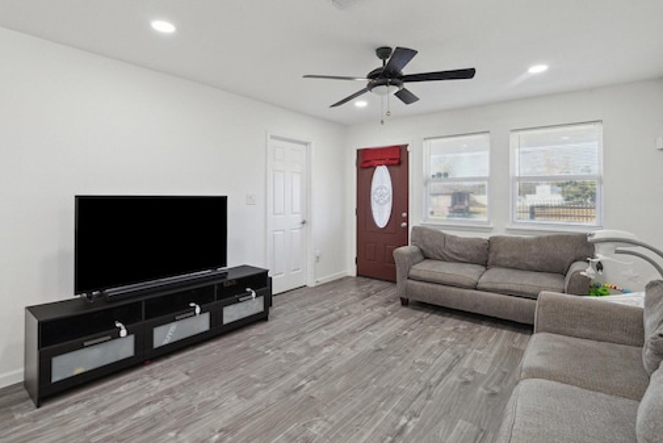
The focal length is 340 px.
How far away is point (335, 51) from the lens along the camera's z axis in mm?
2816

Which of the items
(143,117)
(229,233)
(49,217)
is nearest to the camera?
(49,217)

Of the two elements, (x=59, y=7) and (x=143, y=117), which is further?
(x=143, y=117)

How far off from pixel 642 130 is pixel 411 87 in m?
2.49

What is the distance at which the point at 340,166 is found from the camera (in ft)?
18.8

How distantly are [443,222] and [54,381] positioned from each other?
14.6ft

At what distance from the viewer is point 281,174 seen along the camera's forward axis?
473 cm

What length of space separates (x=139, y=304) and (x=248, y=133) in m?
2.33

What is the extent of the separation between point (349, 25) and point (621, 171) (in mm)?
3474

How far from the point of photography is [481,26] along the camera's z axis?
2445 mm

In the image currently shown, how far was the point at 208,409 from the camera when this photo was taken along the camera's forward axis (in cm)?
224

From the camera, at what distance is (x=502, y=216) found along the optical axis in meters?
4.46

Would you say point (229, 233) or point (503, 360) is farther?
point (229, 233)

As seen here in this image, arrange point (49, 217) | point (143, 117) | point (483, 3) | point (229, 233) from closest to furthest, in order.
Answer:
point (483, 3)
point (49, 217)
point (143, 117)
point (229, 233)

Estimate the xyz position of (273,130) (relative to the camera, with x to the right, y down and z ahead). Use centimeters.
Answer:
(-77, -123, 451)

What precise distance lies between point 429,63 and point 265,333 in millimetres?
3009

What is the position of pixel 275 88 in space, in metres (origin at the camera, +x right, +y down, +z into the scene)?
(-0.64, -1.52, 3.81)

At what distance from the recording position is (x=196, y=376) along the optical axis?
8.67ft

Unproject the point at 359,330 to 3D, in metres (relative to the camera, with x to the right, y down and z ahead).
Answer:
(0.28, 1.08, 3.50)

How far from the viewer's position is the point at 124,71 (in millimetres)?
3071

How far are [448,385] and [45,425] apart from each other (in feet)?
8.45

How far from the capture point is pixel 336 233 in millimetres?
5700

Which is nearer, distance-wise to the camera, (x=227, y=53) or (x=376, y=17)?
(x=376, y=17)
